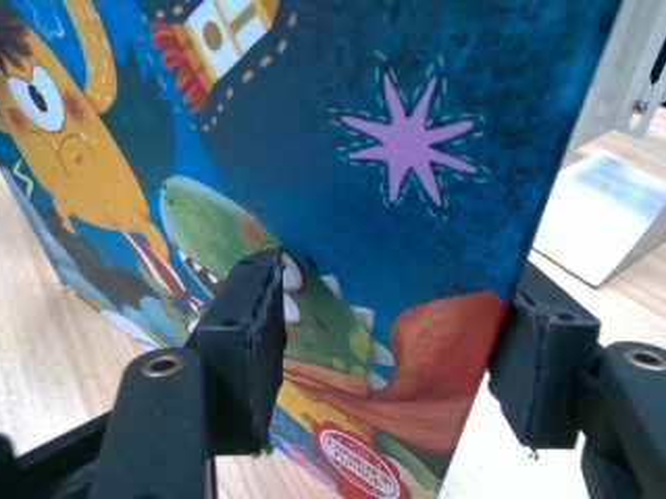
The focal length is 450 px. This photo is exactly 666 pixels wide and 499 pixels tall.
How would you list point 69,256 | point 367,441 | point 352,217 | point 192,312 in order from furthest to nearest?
point 69,256 > point 192,312 > point 367,441 > point 352,217

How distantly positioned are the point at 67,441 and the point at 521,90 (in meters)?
0.076

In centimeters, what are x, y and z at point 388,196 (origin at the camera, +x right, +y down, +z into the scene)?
(0.9, -0.9, 7.4)

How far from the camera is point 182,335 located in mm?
182

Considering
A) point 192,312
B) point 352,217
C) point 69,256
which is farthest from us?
point 69,256

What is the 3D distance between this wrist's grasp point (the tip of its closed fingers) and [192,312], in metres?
0.083

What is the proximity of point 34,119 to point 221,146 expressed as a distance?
0.361 feet

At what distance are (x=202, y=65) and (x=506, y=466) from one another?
177 millimetres

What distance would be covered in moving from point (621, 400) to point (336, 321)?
54 millimetres

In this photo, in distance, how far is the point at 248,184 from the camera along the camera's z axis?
0.304 ft

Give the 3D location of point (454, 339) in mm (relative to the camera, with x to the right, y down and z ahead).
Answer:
(22, 16, 81)

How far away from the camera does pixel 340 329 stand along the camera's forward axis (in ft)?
0.320

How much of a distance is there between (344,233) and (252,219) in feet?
0.080

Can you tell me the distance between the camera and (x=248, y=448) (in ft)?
0.239

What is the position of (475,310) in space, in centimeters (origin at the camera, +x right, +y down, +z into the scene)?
(2.4, 1.0, 7.6)

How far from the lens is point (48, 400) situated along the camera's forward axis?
0.198 m

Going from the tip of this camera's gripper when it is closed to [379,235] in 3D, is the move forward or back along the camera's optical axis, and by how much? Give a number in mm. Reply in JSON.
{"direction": "back", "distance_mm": 33}

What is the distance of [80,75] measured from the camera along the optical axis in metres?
0.114

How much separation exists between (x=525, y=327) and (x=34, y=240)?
30.4cm

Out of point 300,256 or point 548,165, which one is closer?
point 548,165

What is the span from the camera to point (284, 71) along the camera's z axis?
0.074 meters

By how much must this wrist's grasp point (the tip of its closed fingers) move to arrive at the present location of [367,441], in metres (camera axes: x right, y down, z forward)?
(-0.002, 0.045, 0.009)

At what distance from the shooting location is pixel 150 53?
3.54 inches

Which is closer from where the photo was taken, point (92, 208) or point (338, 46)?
point (338, 46)

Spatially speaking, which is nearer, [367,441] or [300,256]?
[300,256]

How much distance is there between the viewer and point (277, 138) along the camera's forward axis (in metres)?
0.082

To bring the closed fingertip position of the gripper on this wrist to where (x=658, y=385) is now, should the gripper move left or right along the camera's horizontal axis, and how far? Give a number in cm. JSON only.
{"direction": "right", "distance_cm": 3.2}
